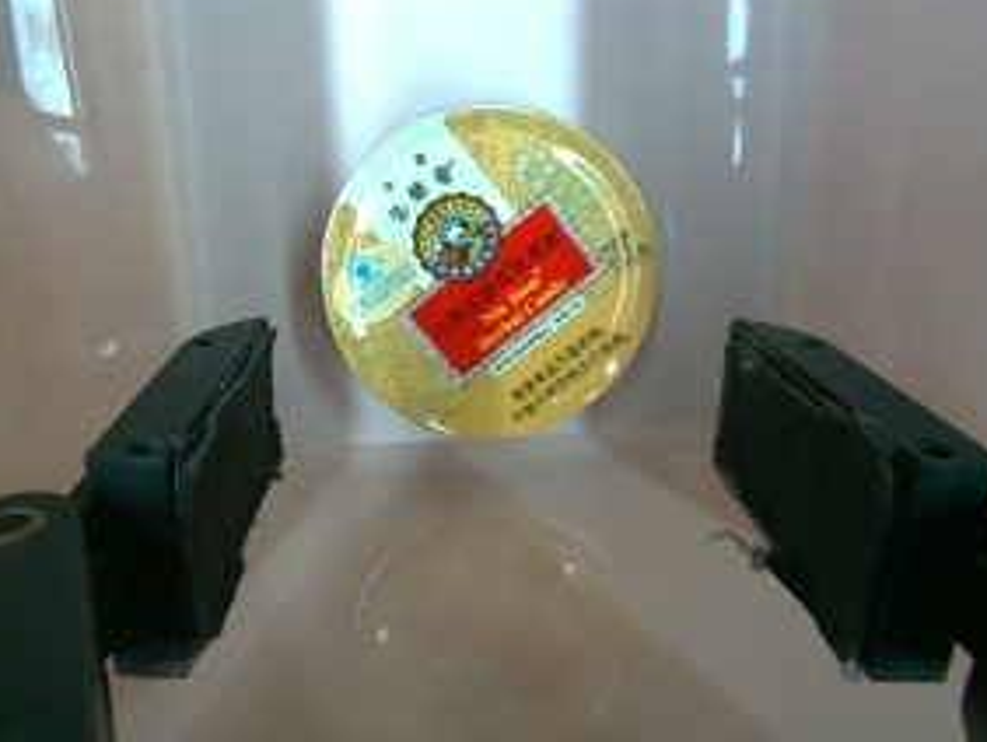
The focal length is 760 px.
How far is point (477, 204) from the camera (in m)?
0.153
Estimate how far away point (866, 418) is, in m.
0.071
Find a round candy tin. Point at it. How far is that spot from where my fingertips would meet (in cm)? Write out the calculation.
Where the fingertips would meet: pixel (488, 379), depth ≈ 11.2 cm
Round candy tin: pixel (488, 267), depth ≈ 15.6 cm
Forward = object depth − fingertip depth = 15.6 − 11.2 = 4.4 cm
Right of the fingertips ≈ 0.3 cm
Down from the fingertips ≈ -2.0 cm
Total distance = √(forward² + right² + down²) = √(4.4² + 0.3² + (-2.0)²) = 4.8 cm
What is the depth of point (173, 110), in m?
0.171
